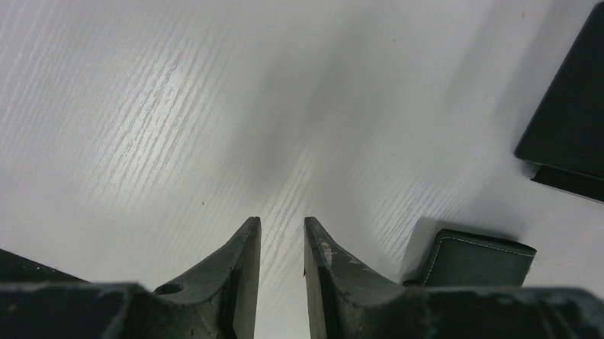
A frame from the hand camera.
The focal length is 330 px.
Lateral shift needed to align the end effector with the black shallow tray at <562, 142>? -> Right by 162 millimeters
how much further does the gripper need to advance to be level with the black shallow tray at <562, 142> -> 56 millimeters
